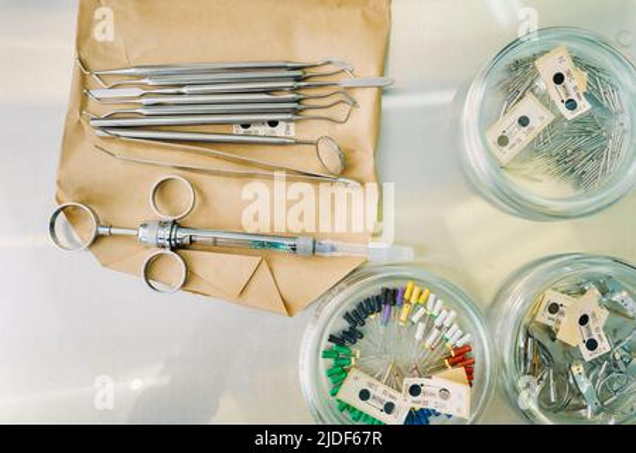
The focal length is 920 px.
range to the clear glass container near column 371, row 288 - 55.7 cm
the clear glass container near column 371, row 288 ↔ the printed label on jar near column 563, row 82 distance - 17.1 cm
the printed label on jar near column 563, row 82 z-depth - 56.0 cm
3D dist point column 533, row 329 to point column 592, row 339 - 3.5 cm
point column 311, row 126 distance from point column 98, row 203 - 13.8 cm
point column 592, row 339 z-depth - 55.1 cm
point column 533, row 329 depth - 55.7 cm
